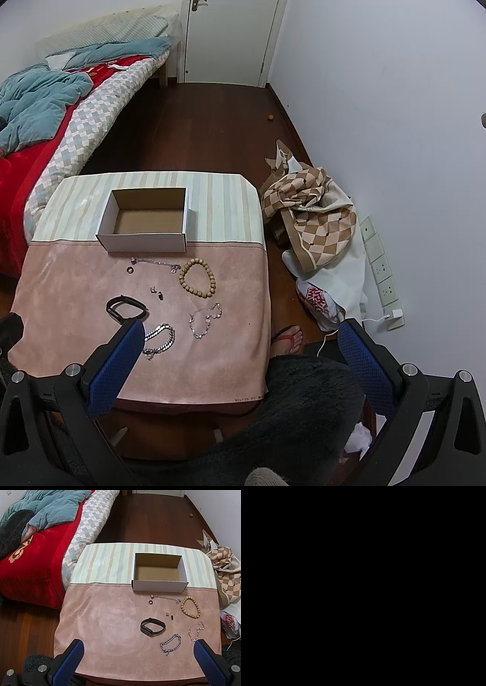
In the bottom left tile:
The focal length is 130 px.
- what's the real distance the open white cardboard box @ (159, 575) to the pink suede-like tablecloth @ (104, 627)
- 10.7 in
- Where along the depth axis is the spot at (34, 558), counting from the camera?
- 21.4 in
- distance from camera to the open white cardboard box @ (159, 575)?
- 19.0 in
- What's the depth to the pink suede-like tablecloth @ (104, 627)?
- 16.0 in
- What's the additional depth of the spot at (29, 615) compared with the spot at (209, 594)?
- 20.6 in
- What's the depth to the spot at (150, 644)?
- 14.3 in
